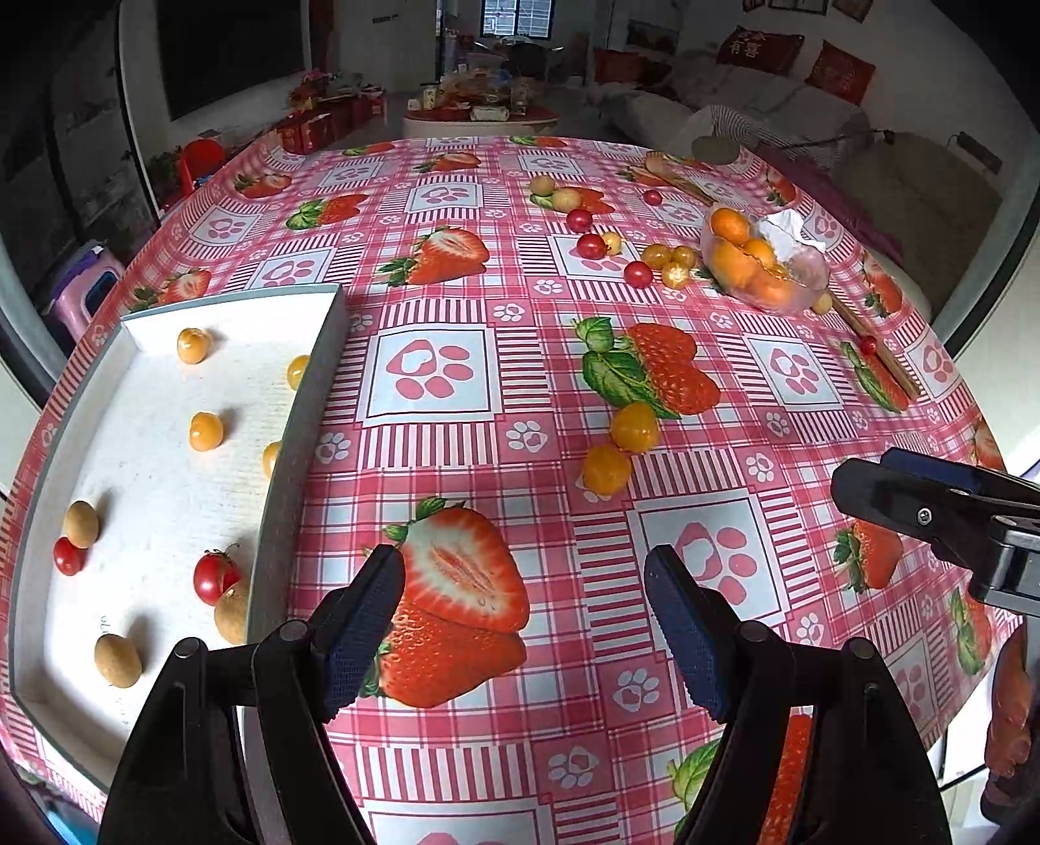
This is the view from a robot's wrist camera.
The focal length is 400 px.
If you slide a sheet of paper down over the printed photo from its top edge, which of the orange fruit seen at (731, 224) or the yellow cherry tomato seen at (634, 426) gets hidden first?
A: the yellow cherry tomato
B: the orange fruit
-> B
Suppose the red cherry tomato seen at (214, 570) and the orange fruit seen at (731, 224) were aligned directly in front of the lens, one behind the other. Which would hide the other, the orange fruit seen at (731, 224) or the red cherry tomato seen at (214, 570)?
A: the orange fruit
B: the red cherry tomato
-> B
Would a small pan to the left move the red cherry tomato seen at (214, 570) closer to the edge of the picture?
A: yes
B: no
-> B
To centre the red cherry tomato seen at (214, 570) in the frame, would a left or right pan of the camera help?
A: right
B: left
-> B
